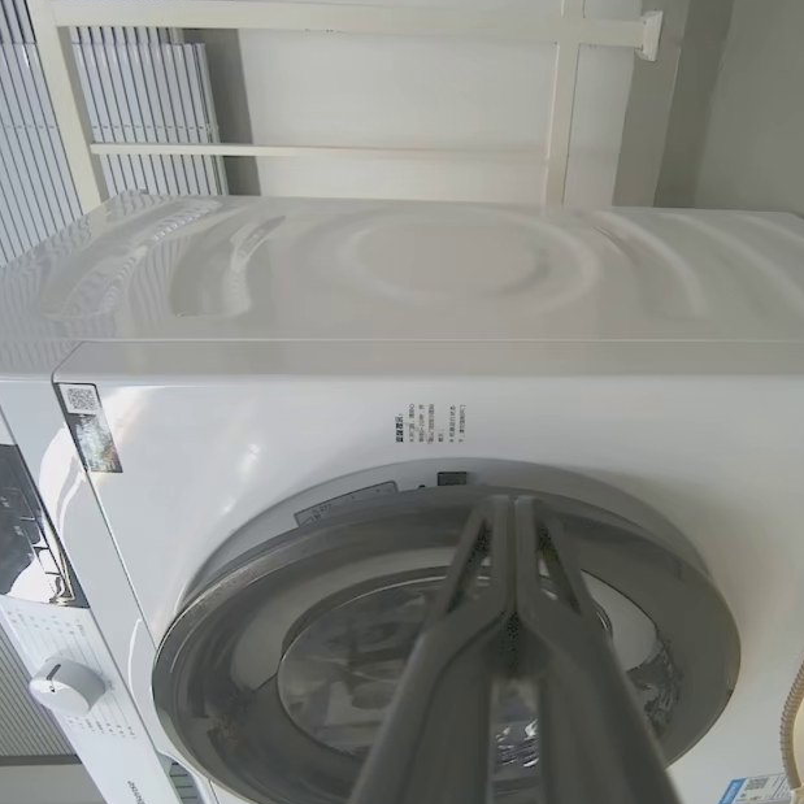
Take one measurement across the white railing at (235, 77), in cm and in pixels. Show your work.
True size ≈ 83.6 cm
Opposite edges: (46, 77), (576, 77)
Size in the image = 576 - 46 = 530 px
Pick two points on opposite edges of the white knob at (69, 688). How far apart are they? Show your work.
True size ≈ 5.4 cm
Opposite edges: (39, 670), (93, 703)
Size in the image = √((93 - 39)² + (703 - 670)²) = 63 px
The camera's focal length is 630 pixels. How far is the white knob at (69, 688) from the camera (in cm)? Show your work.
Distance from the camera = focal length × true size / size in the image = 630 × 5.4 / 63 = 54.0 cm
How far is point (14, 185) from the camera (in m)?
1.257
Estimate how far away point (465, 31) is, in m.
1.081
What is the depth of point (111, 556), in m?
0.479
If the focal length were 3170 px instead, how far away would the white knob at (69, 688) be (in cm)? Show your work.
Distance from the camera = focal length × true size / size in the image = 3170 × 5.4 / 63 = 271.7 cm
